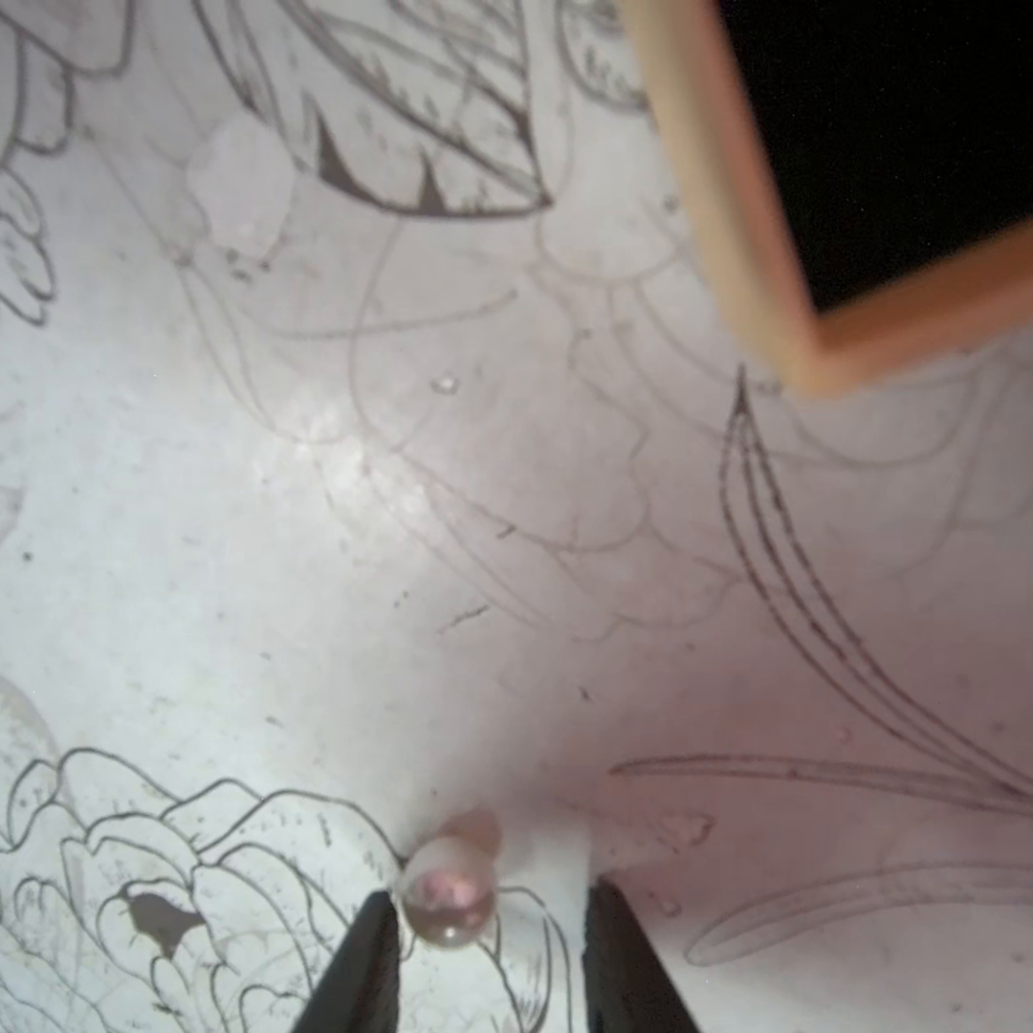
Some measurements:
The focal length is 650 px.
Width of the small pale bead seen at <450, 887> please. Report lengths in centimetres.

1.5 cm

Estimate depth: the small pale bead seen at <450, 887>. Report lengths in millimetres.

93 mm

